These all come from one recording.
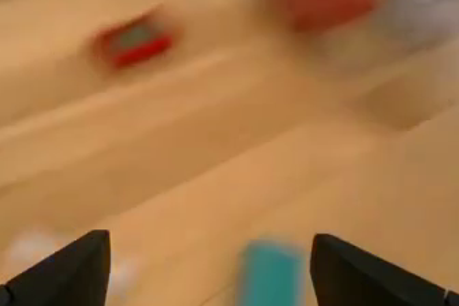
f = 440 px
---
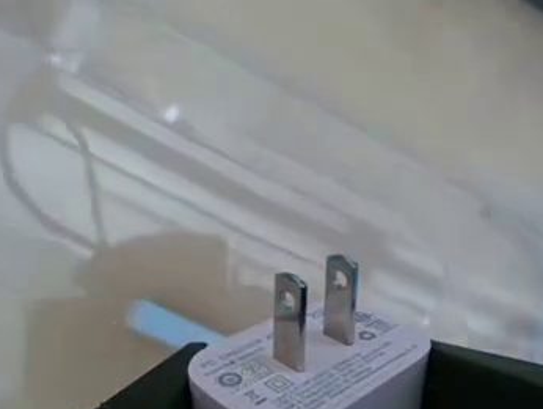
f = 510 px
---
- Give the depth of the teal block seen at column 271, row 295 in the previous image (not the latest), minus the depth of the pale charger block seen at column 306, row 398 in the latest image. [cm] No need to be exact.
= 18
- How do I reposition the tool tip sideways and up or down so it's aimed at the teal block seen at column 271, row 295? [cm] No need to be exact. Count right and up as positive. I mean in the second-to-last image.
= 5, -10
